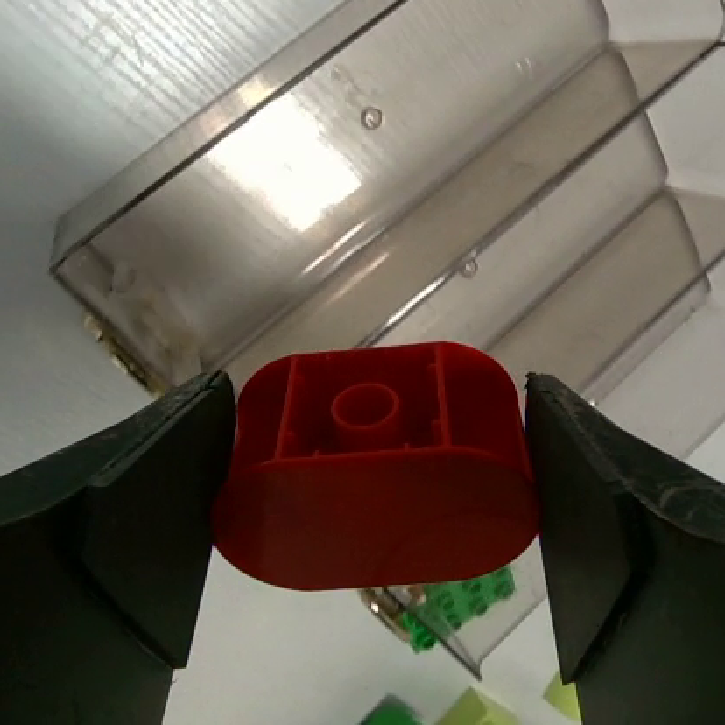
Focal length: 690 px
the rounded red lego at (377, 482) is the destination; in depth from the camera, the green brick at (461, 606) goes closer
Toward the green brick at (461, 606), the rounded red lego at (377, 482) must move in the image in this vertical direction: down.
